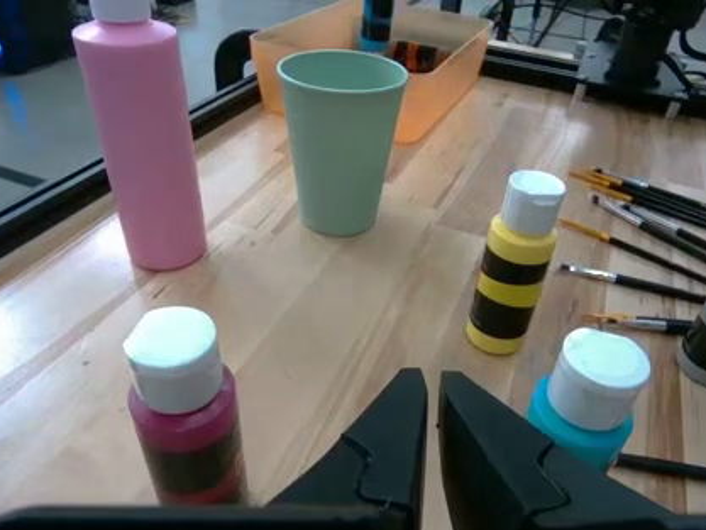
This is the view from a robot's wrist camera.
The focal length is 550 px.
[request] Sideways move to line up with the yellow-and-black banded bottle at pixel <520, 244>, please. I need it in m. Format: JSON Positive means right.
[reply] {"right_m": 0.057}
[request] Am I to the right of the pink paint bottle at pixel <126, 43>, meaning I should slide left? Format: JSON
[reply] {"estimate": true}
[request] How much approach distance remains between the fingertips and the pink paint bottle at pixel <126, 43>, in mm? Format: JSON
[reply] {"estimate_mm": 195}
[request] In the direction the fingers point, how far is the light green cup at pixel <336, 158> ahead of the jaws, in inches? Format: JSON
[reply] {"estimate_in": 10.4}
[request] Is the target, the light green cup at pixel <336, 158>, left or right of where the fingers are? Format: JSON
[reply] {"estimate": "left"}
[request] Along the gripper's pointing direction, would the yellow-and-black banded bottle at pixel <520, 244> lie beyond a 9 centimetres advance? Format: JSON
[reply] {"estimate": true}
